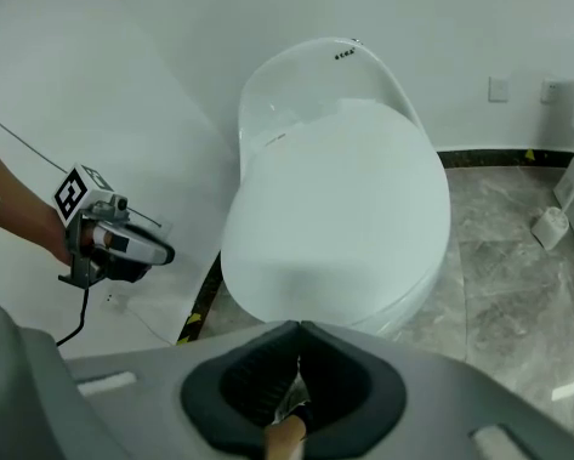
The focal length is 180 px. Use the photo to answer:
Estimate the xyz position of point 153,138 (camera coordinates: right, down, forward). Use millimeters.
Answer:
(-594, -399, 669)

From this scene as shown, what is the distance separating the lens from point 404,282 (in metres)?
0.143

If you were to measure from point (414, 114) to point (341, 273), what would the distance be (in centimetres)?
33.3

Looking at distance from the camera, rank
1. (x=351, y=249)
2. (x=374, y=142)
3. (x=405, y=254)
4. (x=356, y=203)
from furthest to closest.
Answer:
(x=374, y=142)
(x=356, y=203)
(x=351, y=249)
(x=405, y=254)

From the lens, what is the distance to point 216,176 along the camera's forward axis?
0.952 metres

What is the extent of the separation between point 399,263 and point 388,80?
15.44 inches

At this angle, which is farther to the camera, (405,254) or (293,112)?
(293,112)

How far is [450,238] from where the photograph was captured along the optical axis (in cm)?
48.3

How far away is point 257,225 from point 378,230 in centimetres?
17.0

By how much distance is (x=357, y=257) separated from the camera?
0.572ft

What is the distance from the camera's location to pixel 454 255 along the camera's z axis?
44.9 centimetres

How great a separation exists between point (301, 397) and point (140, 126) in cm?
117.2

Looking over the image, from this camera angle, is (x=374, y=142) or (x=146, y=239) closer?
(x=146, y=239)

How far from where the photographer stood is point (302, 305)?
0.175 meters

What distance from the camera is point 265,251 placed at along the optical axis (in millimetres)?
239

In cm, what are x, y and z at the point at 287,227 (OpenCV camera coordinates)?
(0.0, -0.3, 24.3)

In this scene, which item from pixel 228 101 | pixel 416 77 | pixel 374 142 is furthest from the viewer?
pixel 228 101

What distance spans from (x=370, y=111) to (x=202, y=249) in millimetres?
874

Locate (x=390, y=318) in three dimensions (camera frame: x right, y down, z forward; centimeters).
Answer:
(9.6, 8.4, 14.8)

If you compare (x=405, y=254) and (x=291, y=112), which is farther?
(x=291, y=112)

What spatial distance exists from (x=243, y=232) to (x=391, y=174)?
22.9 cm

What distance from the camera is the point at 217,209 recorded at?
95.4 centimetres

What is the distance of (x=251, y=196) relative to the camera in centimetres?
32.9
